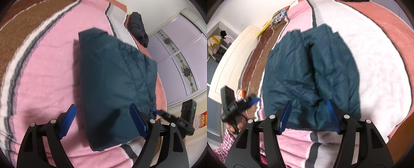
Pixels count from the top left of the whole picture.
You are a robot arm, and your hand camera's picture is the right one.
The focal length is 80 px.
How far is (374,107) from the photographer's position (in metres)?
0.139

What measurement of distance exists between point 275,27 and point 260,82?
3.241 ft

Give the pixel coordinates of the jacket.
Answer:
(310, 71)

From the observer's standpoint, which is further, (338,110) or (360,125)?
(338,110)

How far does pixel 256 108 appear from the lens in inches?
16.68

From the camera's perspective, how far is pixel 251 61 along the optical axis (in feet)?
2.788

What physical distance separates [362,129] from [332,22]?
464 mm

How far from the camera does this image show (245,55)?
996 mm

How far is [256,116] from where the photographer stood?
14.73 inches

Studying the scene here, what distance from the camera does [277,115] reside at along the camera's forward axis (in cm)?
7.7

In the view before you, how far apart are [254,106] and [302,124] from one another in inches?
19.96

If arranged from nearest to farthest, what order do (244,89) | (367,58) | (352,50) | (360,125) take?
(360,125) → (367,58) → (352,50) → (244,89)

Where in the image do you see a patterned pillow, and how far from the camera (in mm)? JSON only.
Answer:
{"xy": [279, 18], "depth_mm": 811}

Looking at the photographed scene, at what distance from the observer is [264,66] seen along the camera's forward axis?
1.757 feet

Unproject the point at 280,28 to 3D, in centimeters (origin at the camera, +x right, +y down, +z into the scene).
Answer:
(-41.0, -75.9, 85.7)

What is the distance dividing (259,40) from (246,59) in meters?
0.403

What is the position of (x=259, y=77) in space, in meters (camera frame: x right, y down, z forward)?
(-0.385, -0.047, 0.527)

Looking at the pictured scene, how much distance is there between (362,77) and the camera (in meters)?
0.183

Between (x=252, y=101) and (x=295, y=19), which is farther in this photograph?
(x=295, y=19)
